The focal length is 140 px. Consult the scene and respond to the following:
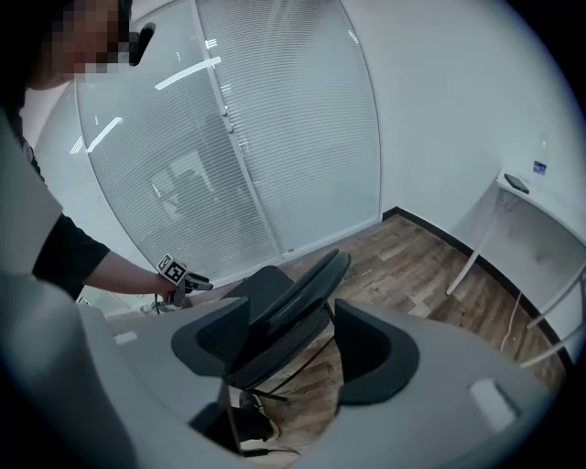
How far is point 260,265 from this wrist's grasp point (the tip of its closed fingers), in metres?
1.188

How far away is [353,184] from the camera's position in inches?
42.33

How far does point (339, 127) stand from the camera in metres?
0.823

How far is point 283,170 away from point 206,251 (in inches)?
34.63

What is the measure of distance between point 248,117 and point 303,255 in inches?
45.12

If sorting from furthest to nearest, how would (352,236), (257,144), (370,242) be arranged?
1. (352,236)
2. (370,242)
3. (257,144)

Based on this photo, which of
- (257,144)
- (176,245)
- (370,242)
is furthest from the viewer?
(370,242)

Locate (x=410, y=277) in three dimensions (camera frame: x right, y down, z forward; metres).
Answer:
(0.864, 0.327, 0.774)

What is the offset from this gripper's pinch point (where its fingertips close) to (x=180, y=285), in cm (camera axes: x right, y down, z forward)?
(-34.3, 12.0, 25.2)

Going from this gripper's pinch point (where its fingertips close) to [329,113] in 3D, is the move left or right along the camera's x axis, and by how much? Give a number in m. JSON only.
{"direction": "right", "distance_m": 0.277}

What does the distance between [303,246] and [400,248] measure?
2.840 ft

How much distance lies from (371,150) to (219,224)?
1.361 m

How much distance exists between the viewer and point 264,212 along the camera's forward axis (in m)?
0.998

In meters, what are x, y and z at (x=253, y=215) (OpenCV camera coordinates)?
(-0.273, -0.117, 1.001)

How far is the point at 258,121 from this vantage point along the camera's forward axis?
701mm

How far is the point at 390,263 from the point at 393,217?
0.702 meters

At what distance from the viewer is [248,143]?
2.474 ft

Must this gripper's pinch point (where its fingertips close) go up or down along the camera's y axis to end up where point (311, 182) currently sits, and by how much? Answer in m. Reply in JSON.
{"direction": "up", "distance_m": 0.415}

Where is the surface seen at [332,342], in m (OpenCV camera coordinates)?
(0.240, 0.618, 0.630)

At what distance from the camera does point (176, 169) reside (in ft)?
2.293

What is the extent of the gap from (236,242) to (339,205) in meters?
0.914

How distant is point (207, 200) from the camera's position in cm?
85.8

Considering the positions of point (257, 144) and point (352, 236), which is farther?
point (352, 236)

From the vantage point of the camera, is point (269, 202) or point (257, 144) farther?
point (269, 202)

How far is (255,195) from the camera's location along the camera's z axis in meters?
0.915

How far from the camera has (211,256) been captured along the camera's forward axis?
3.502 ft
